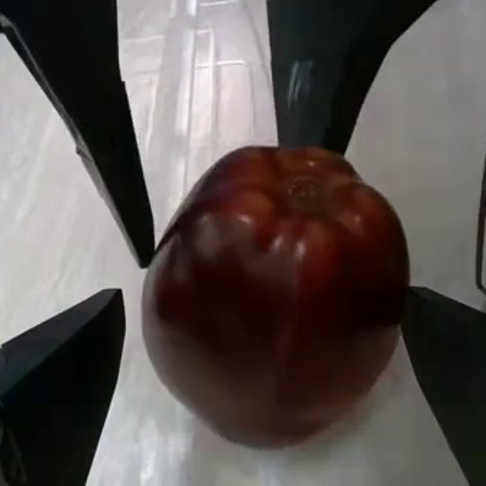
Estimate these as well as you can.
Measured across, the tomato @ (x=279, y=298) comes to 0.062 m.
